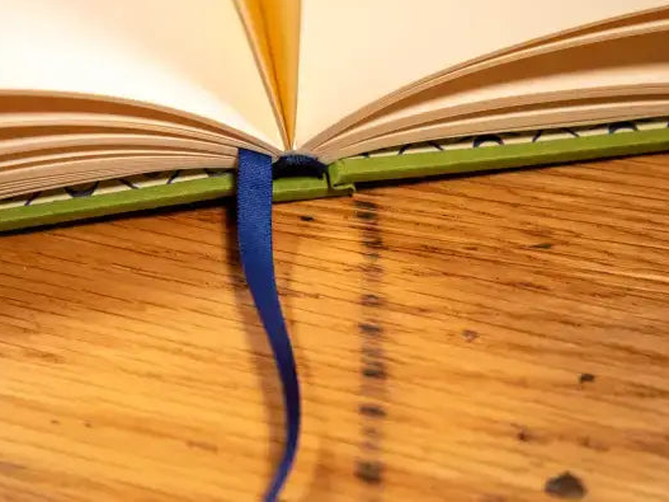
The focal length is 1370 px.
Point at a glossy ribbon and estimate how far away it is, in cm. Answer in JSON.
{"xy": [268, 291], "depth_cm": 25.3}
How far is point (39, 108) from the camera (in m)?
0.249
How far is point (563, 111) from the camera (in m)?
0.269
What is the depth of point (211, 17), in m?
0.254
